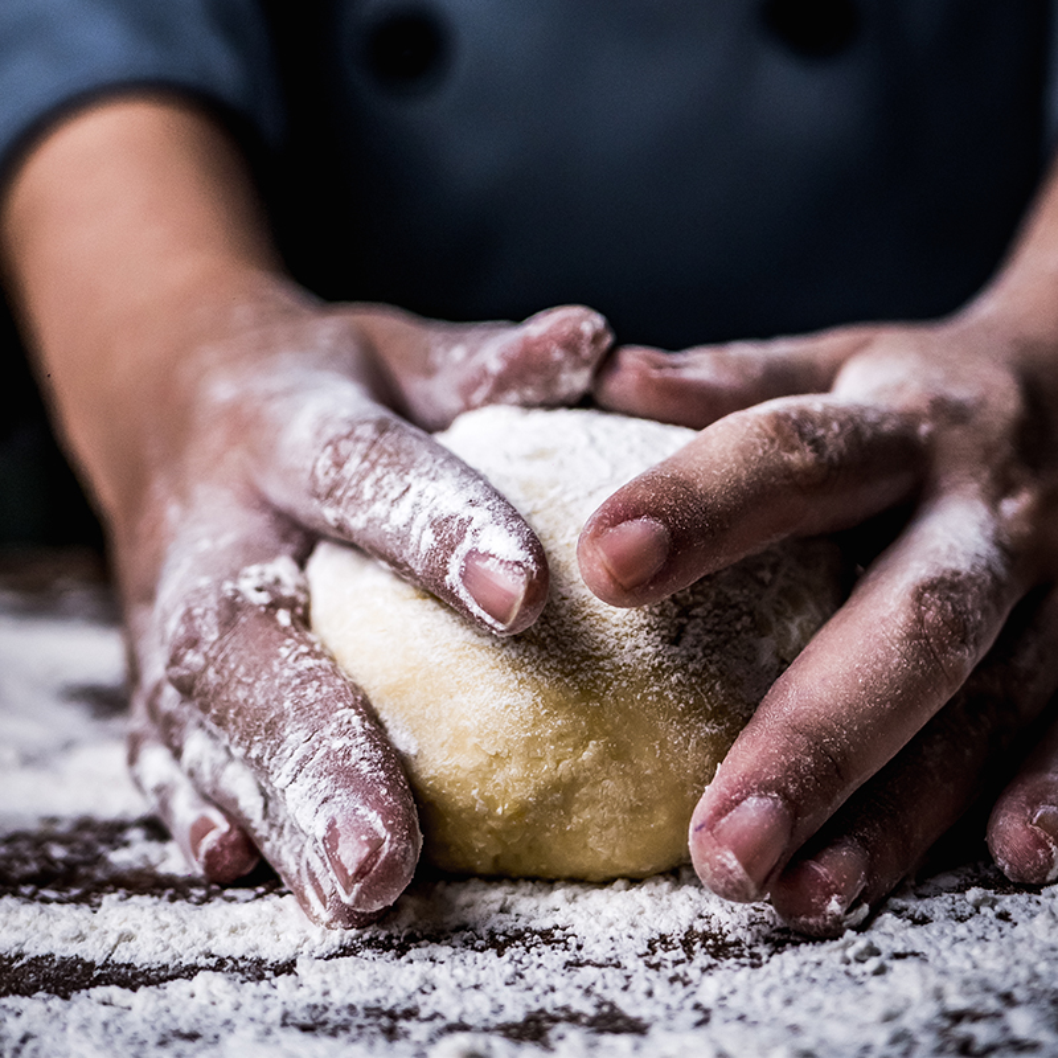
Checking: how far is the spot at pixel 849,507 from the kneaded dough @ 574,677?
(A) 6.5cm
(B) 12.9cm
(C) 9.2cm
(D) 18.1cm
(A) 6.5cm

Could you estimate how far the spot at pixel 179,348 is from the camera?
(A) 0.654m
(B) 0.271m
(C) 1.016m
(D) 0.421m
(D) 0.421m

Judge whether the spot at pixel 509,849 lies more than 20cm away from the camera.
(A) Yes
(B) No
(A) Yes

